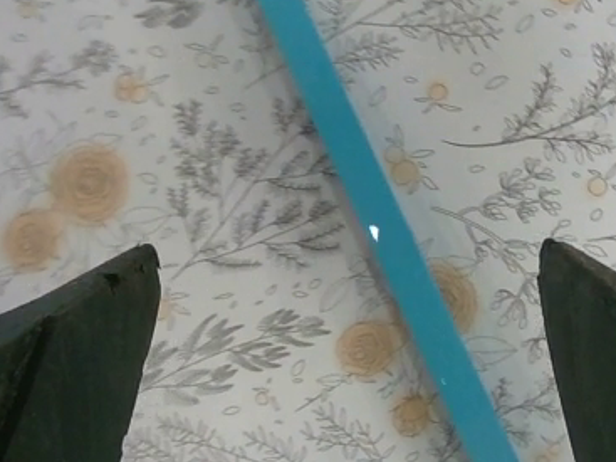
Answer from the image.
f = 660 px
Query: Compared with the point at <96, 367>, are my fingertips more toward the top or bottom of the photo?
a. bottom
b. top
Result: b
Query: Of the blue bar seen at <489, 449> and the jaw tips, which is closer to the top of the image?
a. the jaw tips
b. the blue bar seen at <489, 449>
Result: a
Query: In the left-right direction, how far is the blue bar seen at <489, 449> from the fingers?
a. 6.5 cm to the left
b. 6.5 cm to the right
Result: b
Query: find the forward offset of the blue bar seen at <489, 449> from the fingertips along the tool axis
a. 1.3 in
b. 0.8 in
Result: b
